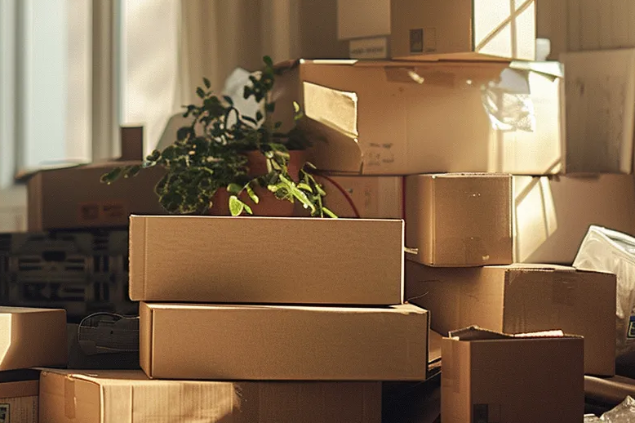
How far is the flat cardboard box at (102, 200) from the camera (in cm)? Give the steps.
Endpoints: (26, 199), (155, 193)
Real span: about 36.5 cm
Span in pixels = sqrt((155 - 26)^2 + (199 - 193)^2) = 129 px
Focal length: about 1240 px
Depth = focal length * real span / span in pixels = 1240 * 36.5 / 129 = 350.9 cm
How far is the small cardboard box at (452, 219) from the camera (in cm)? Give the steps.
Endpoints: (404, 219), (513, 219)
Real span: about 22.3 cm
Span in pixels = 513 - 404 = 109 px
Depth = focal length * real span / span in pixels = 1240 * 22.3 / 109 = 253.7 cm
